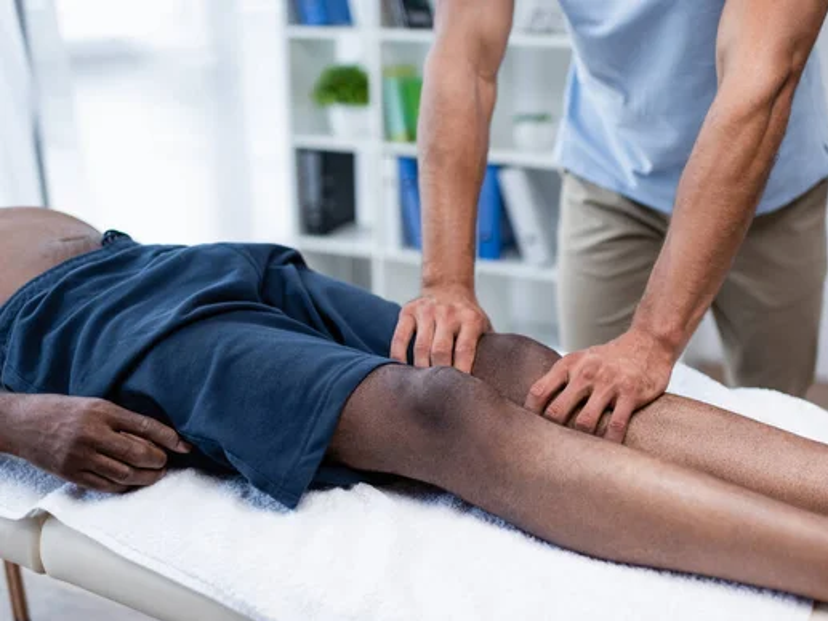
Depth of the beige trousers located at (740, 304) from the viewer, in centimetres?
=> Approximately 205.4 cm.
